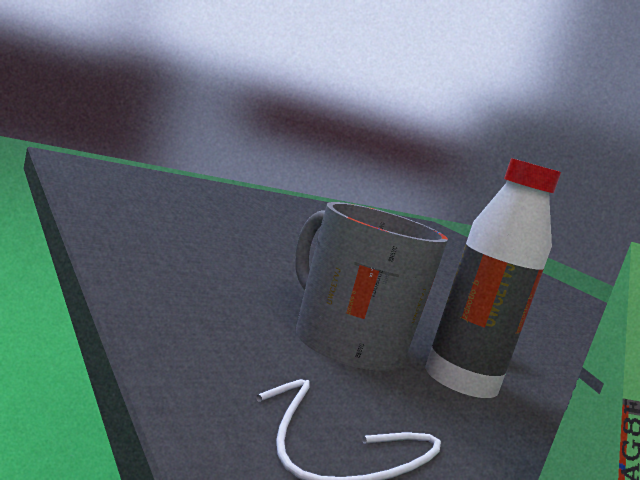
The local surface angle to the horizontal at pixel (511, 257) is 90 deg.
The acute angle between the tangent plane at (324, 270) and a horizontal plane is 88 deg.
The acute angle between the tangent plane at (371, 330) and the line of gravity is 2 deg.
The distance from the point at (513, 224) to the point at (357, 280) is 10 cm.
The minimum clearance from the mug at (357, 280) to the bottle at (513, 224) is 1 cm.
